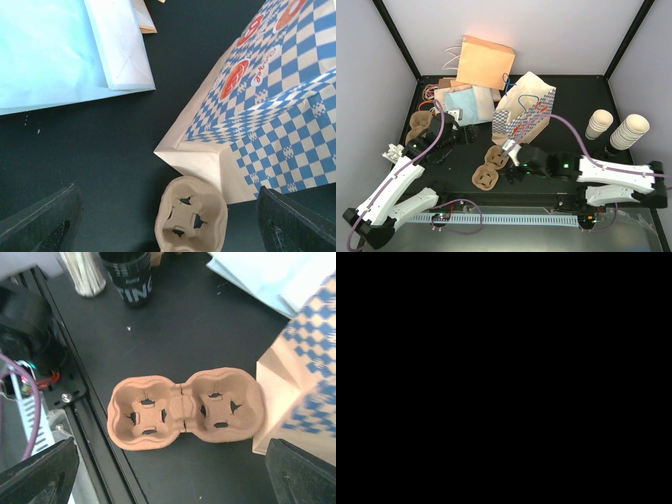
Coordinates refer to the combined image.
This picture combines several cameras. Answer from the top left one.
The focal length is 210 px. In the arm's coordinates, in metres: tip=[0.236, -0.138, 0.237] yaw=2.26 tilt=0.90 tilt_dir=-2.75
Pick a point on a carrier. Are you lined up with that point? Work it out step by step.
Carrier: at (191, 221)
Spot straight below the gripper: (115, 208)
Gap right in the image ≈ 0.120 m
Gap up in the image ≈ -0.018 m
Image right, in the arm's axes = (cos(yaw), sin(yaw)) = (cos(2.26), sin(2.26)) = (-0.636, 0.772)
Image up, in the arm's axes = (-sin(yaw), cos(yaw)) = (-0.772, -0.636)
Move = gap right × image right + gap up × image up = 0.120 × (-0.636, 0.772) + (-0.018) × (-0.772, -0.636) = (-0.062, 0.104) m
Goal = tip + move = (0.236, -0.138) + (-0.062, 0.104) = (0.174, -0.034) m
Distance to move = √((-0.062)² + 0.104²) = 0.121 m
Lined up (within 0.02 m)? 0.121 ≥ 0.02, so no
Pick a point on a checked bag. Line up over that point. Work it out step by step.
Checked bag: at (283, 105)
Spot straight below the gripper: (115, 208)
Gap right in the image ≈ 0.118 m
Gap up in the image ≈ 0.085 m
Image right, in the arm's axes = (cos(yaw), sin(yaw)) = (cos(2.26), sin(2.26)) = (-0.636, 0.772)
Image up, in the arm's axes = (-sin(yaw), cos(yaw)) = (-0.772, -0.636)
Move = gap right × image right + gap up × image up = 0.118 × (-0.636, 0.772) + 0.085 × (-0.772, -0.636) = (-0.141, 0.037) m
Goal = tip + move = (0.236, -0.138) + (-0.141, 0.037) = (0.095, -0.101) m
Distance to move = √((-0.141)² + 0.037²) = 0.146 m
Lined up before the move (within 0.02 m)? 0.146 ≥ 0.02, so no
